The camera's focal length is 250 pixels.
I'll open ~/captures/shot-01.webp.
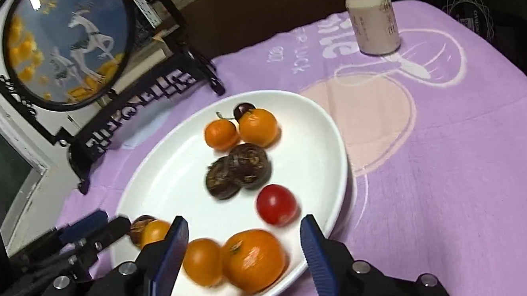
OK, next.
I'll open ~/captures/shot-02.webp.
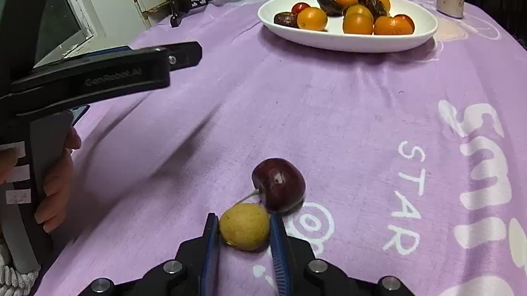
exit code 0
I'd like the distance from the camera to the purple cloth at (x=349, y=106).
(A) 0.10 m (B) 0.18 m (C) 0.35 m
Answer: B
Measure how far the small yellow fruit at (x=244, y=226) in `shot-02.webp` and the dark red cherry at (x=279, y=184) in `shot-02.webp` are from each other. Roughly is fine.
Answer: 0.03 m.
